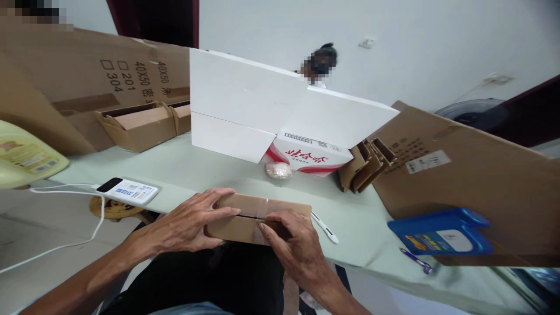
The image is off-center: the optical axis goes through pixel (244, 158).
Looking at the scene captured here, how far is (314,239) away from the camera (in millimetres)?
208

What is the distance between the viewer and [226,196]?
0.952ft

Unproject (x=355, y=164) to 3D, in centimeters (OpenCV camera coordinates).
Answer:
(42.7, 3.1, 53.2)

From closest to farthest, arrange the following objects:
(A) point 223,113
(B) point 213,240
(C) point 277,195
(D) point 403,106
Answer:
(B) point 213,240, (A) point 223,113, (C) point 277,195, (D) point 403,106

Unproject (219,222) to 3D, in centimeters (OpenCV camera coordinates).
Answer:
(-4.7, 15.8, 25.6)

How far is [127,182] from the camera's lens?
43.4cm

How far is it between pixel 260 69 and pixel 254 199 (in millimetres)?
433

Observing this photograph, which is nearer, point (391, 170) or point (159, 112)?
point (159, 112)

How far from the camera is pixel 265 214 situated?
0.281 metres

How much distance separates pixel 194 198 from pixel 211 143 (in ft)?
1.359

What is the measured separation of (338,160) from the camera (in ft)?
1.903

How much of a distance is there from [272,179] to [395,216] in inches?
21.48

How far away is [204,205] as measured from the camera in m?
0.246

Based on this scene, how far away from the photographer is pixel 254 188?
1.850 ft

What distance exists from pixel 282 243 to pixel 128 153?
657 millimetres

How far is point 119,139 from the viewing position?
20.40 inches

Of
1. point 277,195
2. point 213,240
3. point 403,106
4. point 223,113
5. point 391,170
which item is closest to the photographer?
point 213,240

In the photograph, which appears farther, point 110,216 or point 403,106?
point 403,106

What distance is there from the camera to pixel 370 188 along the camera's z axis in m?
0.692

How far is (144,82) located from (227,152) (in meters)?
0.474

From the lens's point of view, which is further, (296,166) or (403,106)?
(403,106)

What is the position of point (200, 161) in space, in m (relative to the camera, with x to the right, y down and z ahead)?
(-0.191, 0.016, 0.596)

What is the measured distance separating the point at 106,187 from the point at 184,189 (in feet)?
0.698
